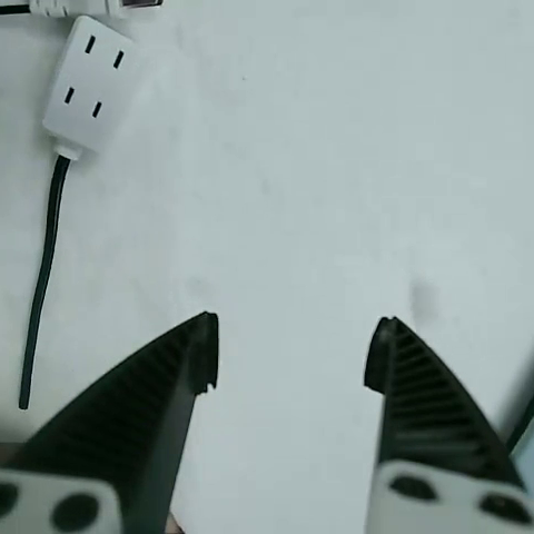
Give your best guess for how wide the plug near (88, 100) is. Give it in millimetres. Digits only.
30
Measure longest side of the plug near (88, 100). Give it in millimetres. Digits only.
56
